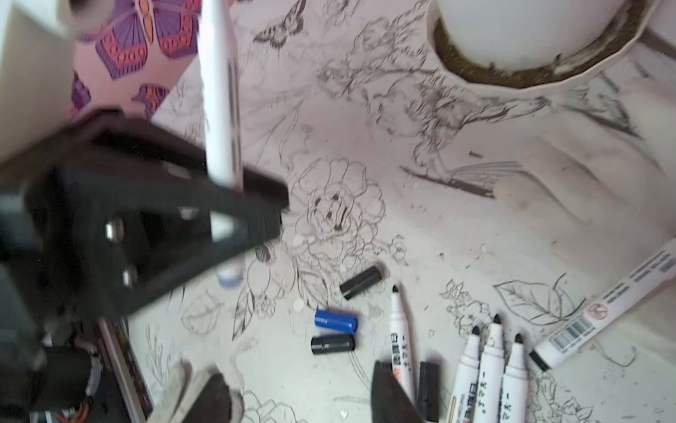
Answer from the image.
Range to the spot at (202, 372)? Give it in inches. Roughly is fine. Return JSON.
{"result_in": 14}
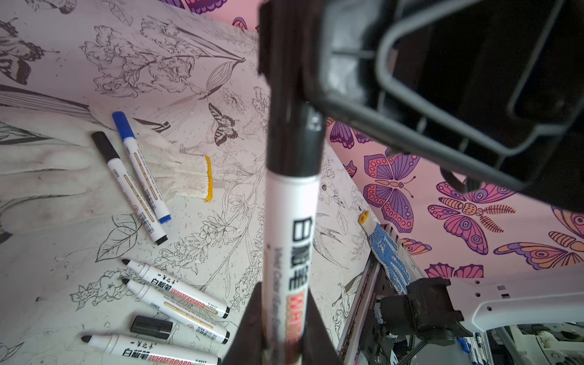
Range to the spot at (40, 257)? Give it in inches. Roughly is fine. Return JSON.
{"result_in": 7}
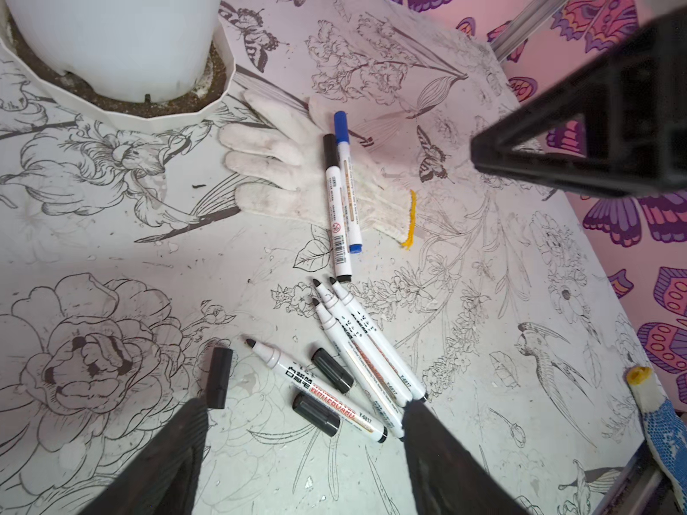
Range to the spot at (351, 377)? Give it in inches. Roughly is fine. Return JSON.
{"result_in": 9}
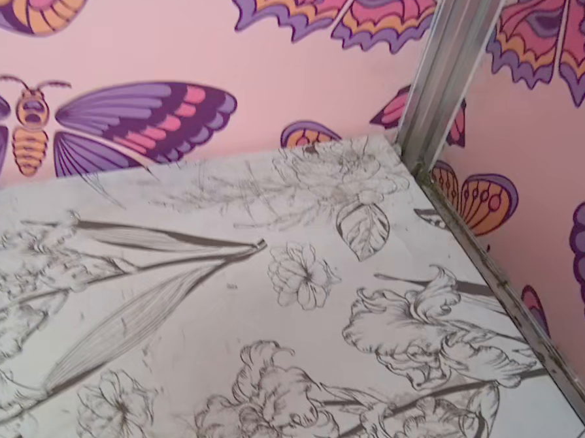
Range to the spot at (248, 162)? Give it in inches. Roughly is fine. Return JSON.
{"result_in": 18}
